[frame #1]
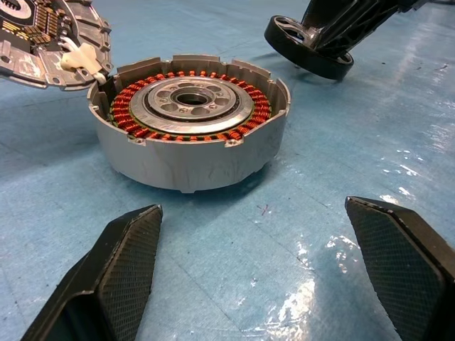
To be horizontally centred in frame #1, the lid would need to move right.
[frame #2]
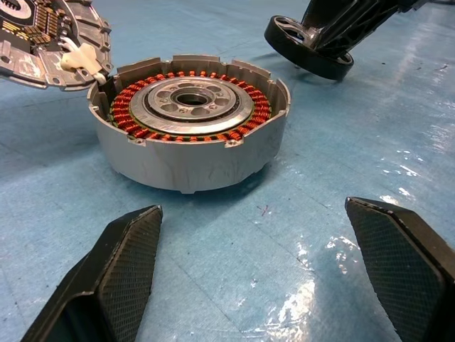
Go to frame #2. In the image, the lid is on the left.
